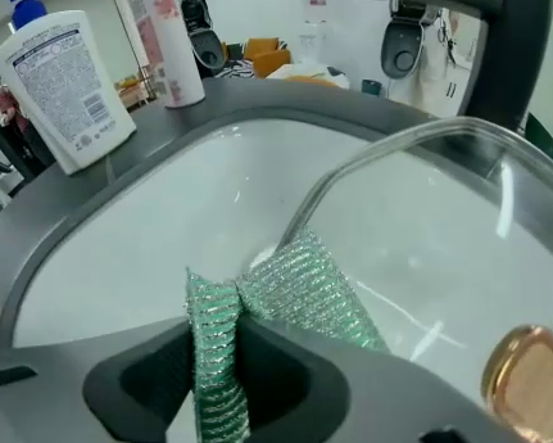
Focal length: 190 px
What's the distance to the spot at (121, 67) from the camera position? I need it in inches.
It's about 84.1 in away.
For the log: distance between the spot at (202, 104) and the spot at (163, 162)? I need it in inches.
About 4.1 in apart.
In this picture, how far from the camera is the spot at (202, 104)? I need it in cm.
20.0 cm from the camera.
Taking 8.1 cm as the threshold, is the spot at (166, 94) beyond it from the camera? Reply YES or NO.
YES.
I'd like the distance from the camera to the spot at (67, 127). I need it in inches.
The spot at (67, 127) sits about 3.7 in away.
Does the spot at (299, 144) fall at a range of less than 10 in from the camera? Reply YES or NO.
YES.
